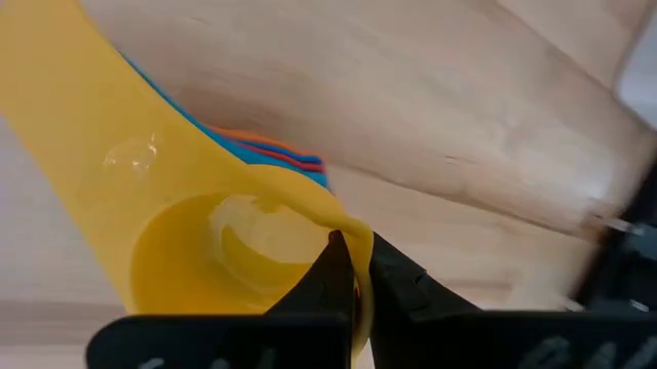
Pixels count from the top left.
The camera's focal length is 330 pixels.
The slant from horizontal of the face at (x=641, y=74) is 85 degrees.
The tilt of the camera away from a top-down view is 31 degrees.
